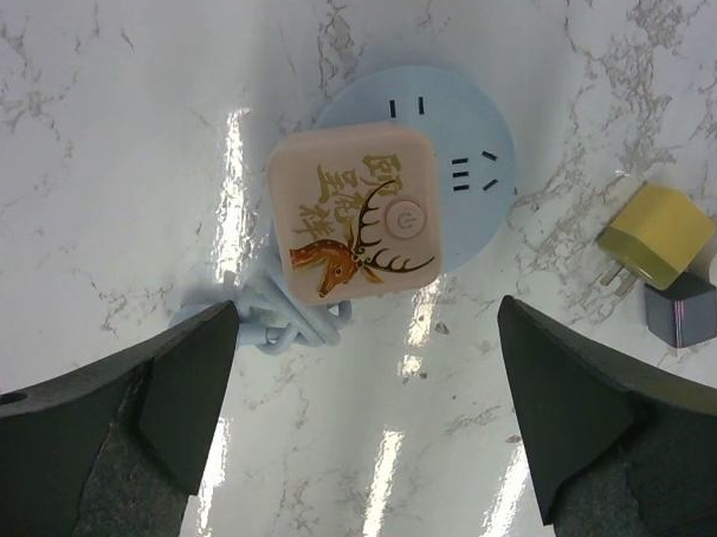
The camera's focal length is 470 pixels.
- In this wrist-cam shot, is the grey adapter seen at column 682, row 312 right of the fingers?
- Yep
- In this wrist-cam shot, is the round blue socket seen at column 465, row 117 right of the fingers?
- Yep
- Is the gripper's aim off the plug seen at column 353, row 218 by no more than 40 mm?
- Yep
- Tell me how far into the scene the plug seen at column 353, row 218 sits, measured from the camera.
- Around 156 mm
- Give the depth of the grey adapter seen at column 682, row 312 relative to the camera.
- Around 261 mm
